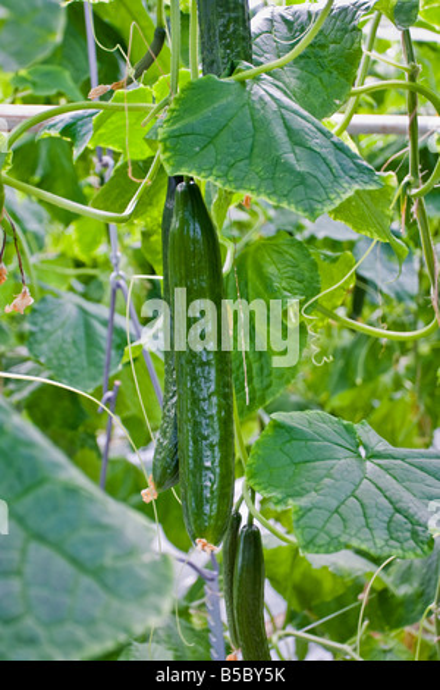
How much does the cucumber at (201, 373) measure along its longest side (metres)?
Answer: 0.298 m
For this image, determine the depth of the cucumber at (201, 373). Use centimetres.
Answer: 95.7 cm
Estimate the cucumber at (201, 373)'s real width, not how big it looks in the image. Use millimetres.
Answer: 44 mm
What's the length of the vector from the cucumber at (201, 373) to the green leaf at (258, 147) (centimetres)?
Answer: 19.2 cm
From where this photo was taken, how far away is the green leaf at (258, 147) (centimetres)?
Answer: 89.7 cm
